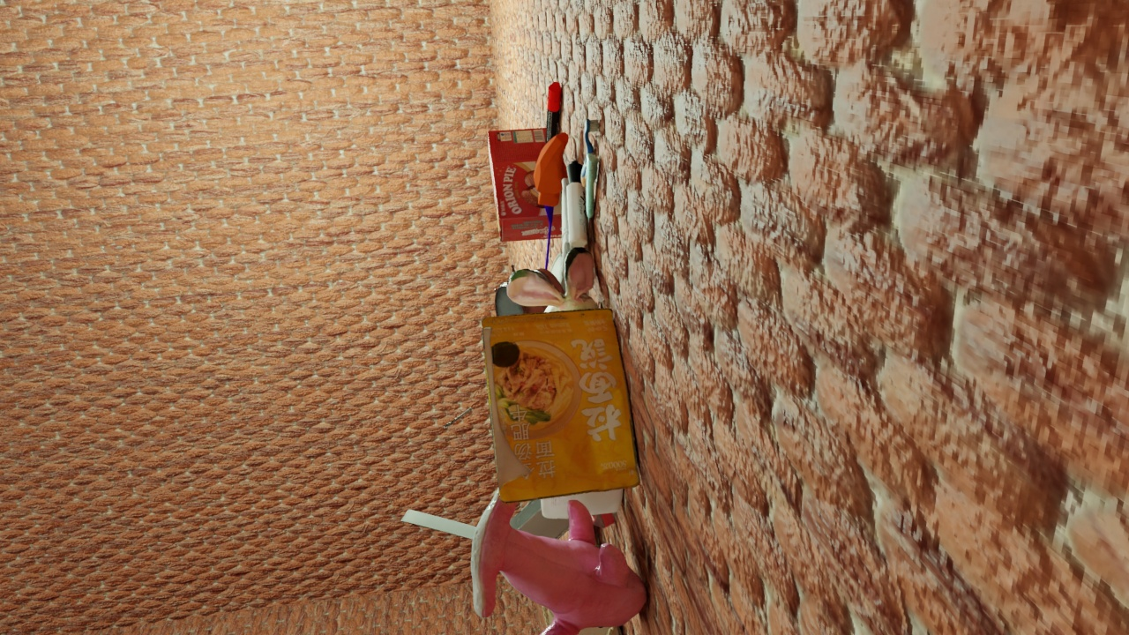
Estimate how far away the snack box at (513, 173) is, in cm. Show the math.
Edge pixels: (515, 129), (520, 240)
True size ≈ 19.6 cm
Size in pixels = √((520 - 515)² + (240 - 129)²) = 111 px
Focal length ≈ 810 px
Depth = focal length · true size / size in pixels = 810 · 19.6 / 111 = 143.0 cm
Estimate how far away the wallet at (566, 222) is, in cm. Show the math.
Edge pixels: (566, 178), (566, 256)
True size ≈ 11.2 cm
Size in pixels = 256 - 178 = 78 px
Depth = focal length · true size / size in pixels = 810 · 11.2 / 78 = 116.3 cm
